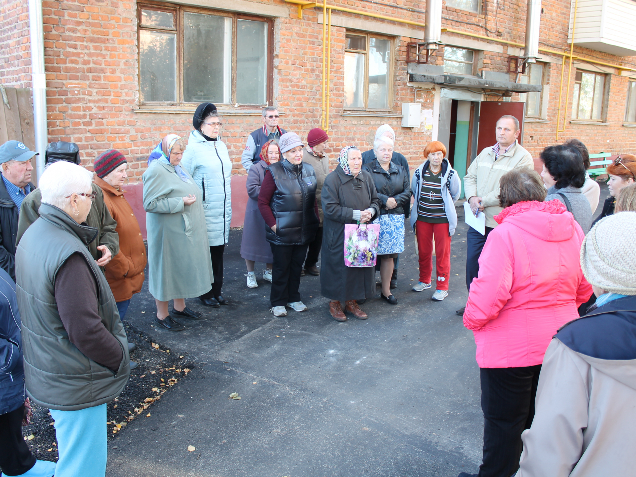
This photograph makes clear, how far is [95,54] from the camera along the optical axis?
272 inches

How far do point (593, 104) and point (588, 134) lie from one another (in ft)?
3.65

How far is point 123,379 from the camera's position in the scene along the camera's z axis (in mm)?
2424

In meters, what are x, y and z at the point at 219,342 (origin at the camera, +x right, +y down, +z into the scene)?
(-0.92, 0.97, 4.67)

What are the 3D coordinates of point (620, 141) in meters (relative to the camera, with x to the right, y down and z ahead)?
(10.80, -3.48, 17.85)

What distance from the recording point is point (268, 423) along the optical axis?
11.3 feet

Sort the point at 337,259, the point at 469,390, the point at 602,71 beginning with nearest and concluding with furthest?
the point at 469,390, the point at 337,259, the point at 602,71

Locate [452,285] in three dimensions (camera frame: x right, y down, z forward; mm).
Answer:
(1754, 611, 6539)

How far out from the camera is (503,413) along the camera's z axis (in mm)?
2590

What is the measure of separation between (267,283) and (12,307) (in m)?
4.14

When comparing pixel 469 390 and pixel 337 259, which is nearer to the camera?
pixel 469 390

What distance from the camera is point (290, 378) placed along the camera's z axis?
13.3 feet

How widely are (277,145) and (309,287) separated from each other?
5.93 feet

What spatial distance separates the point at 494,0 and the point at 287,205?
10.3 m

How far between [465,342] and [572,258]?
2.48 meters

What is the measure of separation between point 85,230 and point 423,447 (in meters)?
2.39

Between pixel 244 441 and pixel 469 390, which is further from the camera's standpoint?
pixel 469 390

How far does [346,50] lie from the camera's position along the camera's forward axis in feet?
32.9

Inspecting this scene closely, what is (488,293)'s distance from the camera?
8.20ft

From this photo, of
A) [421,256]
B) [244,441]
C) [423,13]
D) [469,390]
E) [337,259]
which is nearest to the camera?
[244,441]

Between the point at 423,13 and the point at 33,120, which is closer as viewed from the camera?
the point at 33,120

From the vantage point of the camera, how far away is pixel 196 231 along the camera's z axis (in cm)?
477

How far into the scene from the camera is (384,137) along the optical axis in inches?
222
